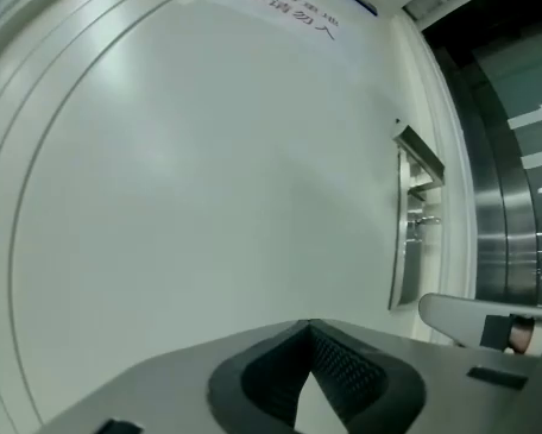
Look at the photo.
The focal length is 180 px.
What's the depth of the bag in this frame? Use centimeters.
not in the image

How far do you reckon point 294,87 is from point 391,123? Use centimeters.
19.3

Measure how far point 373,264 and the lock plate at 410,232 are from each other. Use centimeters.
9.0

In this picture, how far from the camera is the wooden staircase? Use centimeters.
can't see any wooden staircase

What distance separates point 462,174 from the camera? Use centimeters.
24.9

